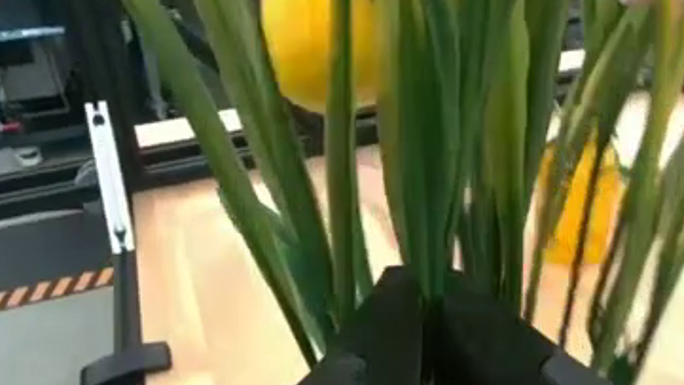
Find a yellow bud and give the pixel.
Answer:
(315, 0)

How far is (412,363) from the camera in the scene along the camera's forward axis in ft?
0.23

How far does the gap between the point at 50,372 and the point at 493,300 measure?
1.74m

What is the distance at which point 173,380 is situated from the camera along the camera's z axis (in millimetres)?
437

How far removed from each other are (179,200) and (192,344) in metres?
0.23

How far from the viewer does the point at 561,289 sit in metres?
0.48

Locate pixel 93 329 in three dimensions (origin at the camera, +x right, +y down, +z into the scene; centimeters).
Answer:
(-67.9, 37.5, 171.7)

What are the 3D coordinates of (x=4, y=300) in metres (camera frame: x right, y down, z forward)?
(-0.996, 0.319, 1.858)

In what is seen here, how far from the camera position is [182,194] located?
2.196ft

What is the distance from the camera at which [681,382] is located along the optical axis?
0.40 metres

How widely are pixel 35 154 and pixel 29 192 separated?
2.28 m

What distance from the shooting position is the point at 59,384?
1552 millimetres

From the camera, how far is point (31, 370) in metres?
1.60

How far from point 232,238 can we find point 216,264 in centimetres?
4.4

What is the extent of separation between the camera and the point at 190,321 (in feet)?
1.60

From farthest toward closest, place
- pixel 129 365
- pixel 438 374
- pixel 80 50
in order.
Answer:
1. pixel 80 50
2. pixel 129 365
3. pixel 438 374

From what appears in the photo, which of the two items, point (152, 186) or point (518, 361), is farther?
point (152, 186)

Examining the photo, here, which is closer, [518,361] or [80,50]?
[518,361]
